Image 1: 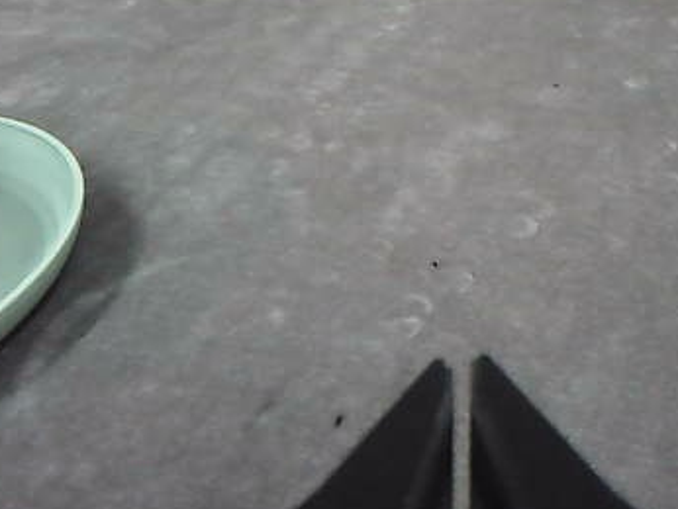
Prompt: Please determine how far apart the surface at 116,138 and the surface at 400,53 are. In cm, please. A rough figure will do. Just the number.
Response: 16

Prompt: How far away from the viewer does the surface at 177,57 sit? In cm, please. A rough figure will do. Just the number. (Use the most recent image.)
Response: 52

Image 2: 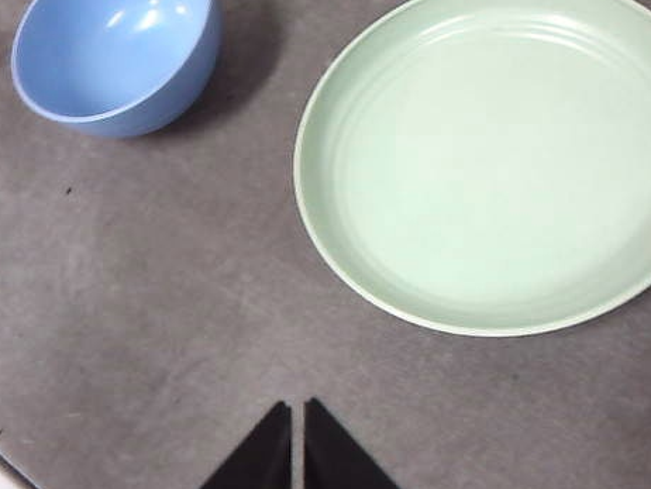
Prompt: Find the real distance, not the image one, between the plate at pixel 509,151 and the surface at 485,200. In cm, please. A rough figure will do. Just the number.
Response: 3

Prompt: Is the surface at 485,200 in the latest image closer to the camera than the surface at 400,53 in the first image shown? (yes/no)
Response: yes

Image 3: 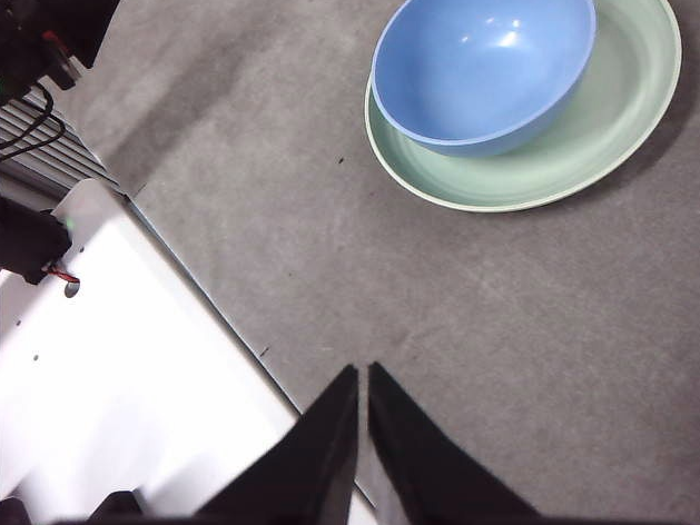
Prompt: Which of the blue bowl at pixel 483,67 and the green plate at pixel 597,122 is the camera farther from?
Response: blue bowl

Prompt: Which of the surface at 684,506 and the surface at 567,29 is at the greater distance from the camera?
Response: surface at 567,29

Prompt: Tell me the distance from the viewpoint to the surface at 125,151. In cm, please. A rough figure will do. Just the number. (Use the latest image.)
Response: 51

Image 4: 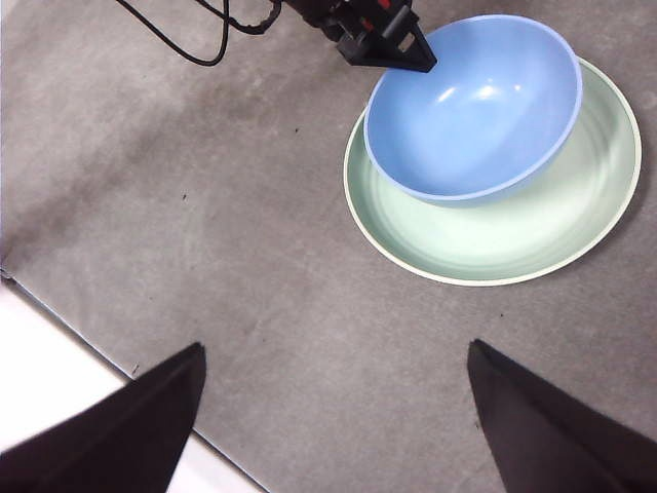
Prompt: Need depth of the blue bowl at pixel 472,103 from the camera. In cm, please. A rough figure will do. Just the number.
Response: 35

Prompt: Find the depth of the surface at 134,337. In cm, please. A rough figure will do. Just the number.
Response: 39

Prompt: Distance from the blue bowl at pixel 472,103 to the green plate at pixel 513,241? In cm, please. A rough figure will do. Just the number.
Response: 11

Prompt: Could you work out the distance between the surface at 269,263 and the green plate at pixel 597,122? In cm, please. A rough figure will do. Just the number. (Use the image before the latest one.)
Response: 25

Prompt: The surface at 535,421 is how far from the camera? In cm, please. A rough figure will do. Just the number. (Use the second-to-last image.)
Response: 28

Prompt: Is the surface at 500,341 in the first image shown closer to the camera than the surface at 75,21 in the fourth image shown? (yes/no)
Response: yes

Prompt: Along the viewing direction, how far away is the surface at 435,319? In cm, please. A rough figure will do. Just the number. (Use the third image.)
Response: 32

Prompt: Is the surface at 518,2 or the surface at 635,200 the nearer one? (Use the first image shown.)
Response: surface at 635,200

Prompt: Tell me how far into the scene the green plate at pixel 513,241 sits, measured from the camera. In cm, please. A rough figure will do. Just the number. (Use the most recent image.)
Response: 32

